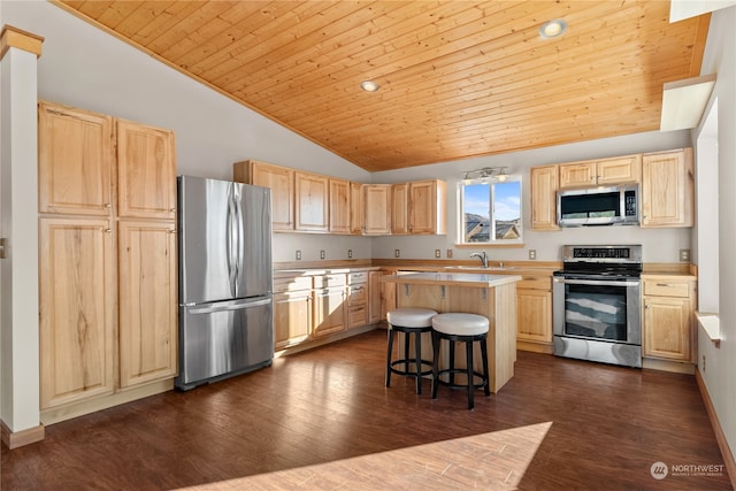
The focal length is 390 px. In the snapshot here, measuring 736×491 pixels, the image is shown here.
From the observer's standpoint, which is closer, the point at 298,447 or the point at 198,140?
the point at 298,447

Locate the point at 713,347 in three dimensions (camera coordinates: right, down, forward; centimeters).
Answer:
(240, 71, 271)

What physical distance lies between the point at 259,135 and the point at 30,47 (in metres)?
2.57

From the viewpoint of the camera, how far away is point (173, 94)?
13.5 ft

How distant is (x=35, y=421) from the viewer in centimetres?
257

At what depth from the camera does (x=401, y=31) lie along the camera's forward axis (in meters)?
3.22

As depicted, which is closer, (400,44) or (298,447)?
(298,447)

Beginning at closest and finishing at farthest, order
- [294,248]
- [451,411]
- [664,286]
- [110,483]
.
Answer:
[110,483], [451,411], [664,286], [294,248]

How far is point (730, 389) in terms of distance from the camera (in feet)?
6.91

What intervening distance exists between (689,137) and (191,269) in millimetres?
5185

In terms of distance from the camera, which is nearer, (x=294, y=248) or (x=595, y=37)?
(x=595, y=37)

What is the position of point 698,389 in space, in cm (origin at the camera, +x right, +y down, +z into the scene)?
(287, 125, 338)

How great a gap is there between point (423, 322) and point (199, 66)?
3445 mm

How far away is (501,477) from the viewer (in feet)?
6.87

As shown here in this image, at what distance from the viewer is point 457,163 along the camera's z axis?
581 centimetres

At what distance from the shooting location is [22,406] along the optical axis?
251cm

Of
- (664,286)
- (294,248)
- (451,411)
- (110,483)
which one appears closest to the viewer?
(110,483)

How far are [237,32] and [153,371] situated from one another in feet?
9.93

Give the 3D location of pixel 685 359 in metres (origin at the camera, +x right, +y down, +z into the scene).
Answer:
(3.05, 1.09, 3.74)

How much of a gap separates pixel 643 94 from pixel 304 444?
14.1 ft

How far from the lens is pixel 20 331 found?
8.22 ft

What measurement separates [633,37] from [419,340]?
2.92 meters

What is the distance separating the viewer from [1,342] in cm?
266
